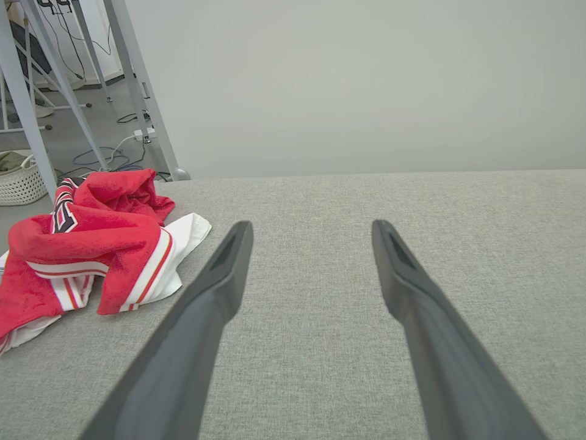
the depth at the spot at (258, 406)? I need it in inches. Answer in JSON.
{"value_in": 8.2}
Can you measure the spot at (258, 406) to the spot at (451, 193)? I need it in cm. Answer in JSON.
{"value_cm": 33.9}
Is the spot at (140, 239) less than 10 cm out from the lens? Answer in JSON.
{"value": false}
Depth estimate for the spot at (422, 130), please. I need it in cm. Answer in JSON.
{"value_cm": 61.1}
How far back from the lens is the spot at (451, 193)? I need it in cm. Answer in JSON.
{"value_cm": 39.0}
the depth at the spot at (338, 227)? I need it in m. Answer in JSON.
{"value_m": 0.342}
